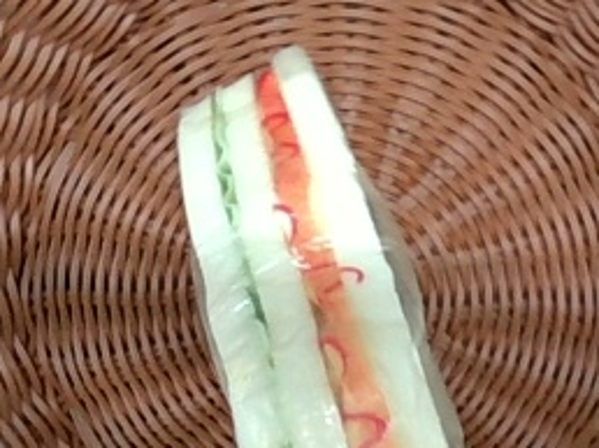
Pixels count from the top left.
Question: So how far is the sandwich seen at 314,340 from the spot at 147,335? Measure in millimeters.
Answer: 112 mm.

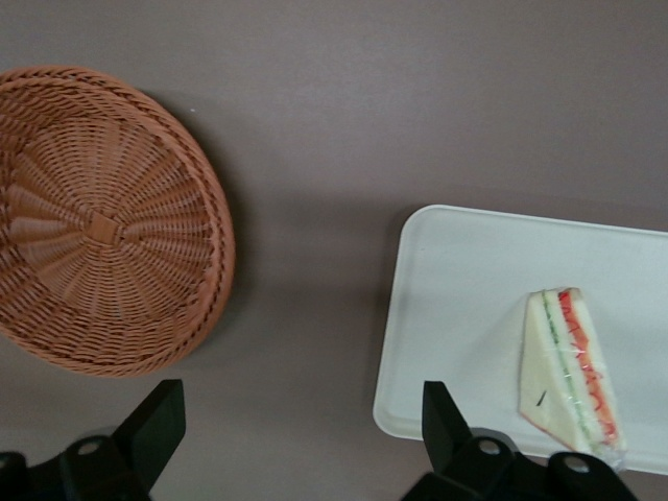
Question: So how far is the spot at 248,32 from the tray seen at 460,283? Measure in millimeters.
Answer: 310 mm.

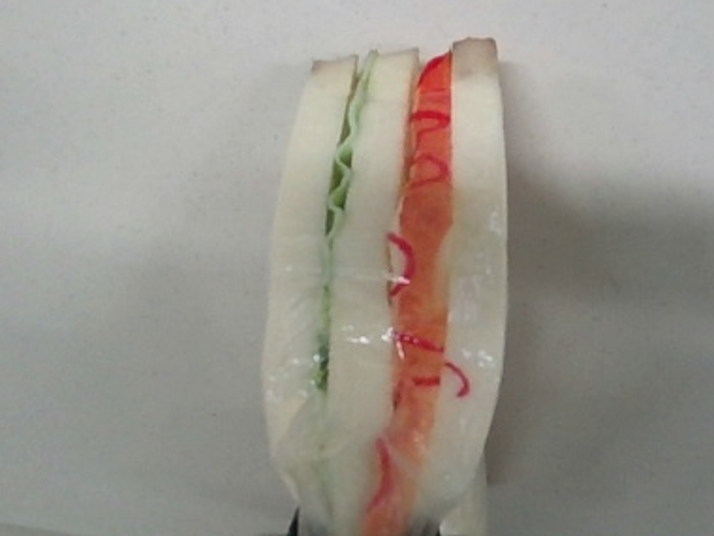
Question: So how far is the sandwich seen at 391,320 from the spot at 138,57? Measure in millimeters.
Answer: 119 mm.

